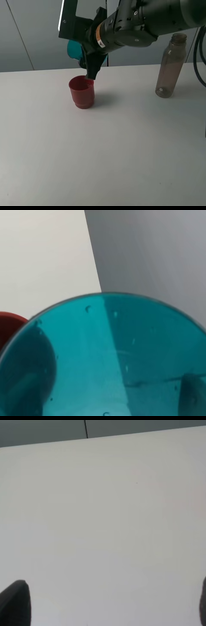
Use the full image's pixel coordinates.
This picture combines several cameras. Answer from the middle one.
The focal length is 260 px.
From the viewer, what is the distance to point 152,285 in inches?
18.85

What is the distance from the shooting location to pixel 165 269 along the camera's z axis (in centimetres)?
46.5

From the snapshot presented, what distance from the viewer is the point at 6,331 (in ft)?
0.741

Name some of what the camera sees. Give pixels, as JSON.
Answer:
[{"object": "teal cup", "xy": [109, 360]}]

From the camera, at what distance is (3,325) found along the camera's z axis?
0.727 ft

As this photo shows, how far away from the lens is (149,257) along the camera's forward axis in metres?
0.469

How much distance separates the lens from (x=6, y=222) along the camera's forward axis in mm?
313

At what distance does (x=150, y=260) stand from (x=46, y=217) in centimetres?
19.9

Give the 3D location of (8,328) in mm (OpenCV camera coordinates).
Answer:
(-81, 13, 225)

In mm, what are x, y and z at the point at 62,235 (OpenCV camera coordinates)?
(-58, -109, 371)

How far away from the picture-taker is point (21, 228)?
0.326 metres

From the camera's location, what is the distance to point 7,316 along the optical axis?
21.8cm
